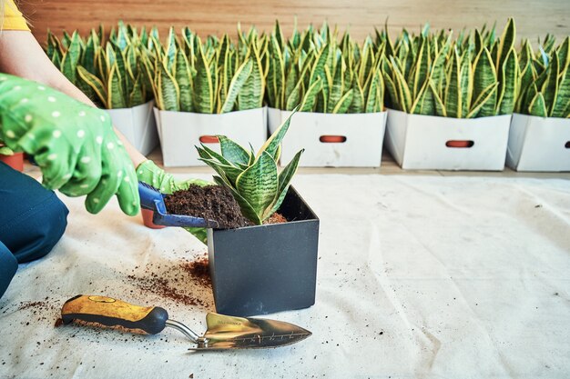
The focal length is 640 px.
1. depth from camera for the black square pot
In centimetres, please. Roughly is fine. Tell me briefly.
83cm or so.
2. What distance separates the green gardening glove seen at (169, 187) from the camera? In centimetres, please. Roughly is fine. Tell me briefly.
Maybe 94cm.
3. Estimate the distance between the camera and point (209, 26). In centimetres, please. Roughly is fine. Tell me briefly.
Roughly 175cm.
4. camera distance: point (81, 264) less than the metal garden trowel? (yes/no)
no
